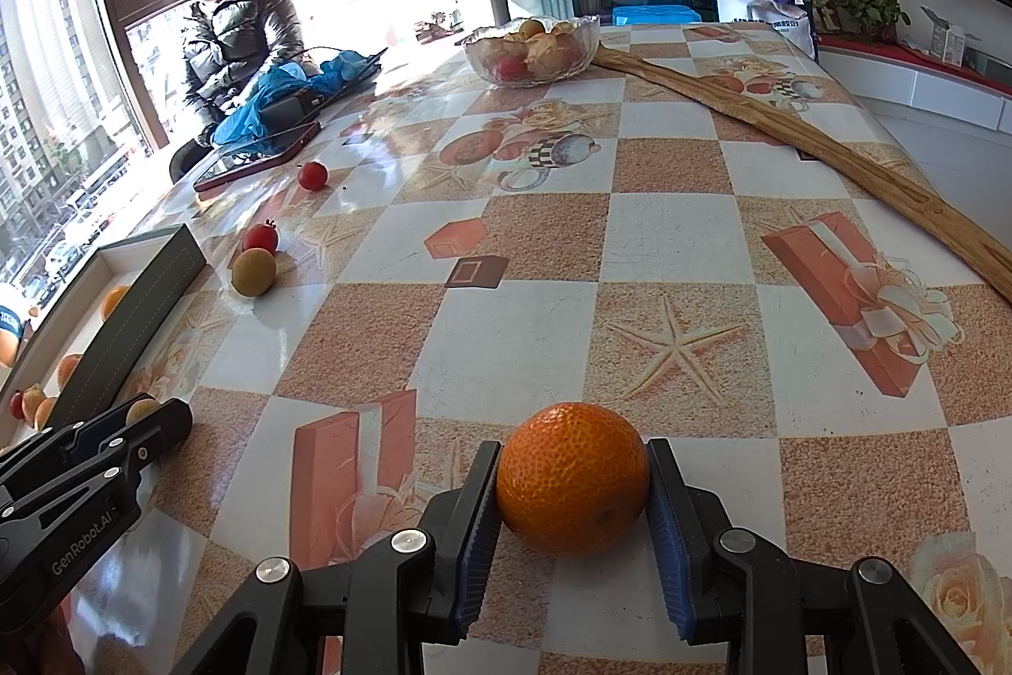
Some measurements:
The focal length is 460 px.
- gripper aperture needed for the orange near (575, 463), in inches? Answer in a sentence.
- The physical width of the orange near (575, 463) comes out to 1.3 inches.
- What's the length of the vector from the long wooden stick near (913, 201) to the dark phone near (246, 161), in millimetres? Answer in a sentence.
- The real-world distance between the long wooden stick near (913, 201) and the dark phone near (246, 161) is approximately 543 millimetres.
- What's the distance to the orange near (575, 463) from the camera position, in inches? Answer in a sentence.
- The camera is separated from the orange near (575, 463) by 3.7 inches.
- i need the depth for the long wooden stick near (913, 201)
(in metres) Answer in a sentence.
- The long wooden stick near (913, 201) appears at a camera distance of 0.174 metres.
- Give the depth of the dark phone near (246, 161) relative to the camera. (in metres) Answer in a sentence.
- Looking through the camera, the dark phone near (246, 161) is about 0.360 metres away.
